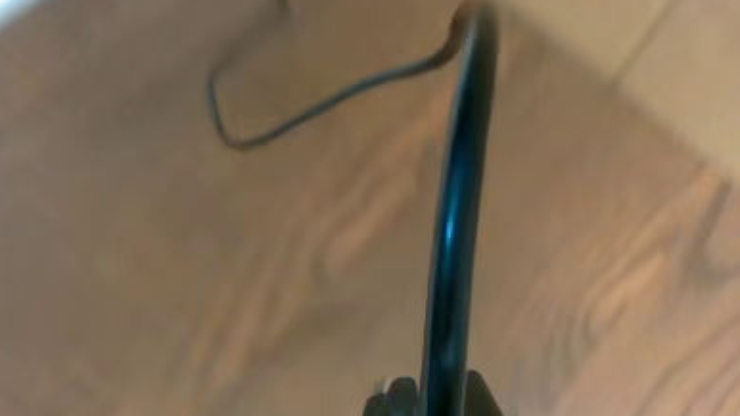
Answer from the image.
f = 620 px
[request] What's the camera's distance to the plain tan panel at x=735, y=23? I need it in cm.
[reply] ~39.6 cm.
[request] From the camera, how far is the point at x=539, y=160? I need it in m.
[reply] ~0.491 m.
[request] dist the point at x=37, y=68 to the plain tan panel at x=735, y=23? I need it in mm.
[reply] ~517 mm.
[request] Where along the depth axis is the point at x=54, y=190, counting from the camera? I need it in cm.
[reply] ~47.6 cm.
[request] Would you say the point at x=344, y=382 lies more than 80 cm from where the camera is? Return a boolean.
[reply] False
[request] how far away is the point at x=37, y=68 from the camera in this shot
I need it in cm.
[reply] ~51.0 cm.
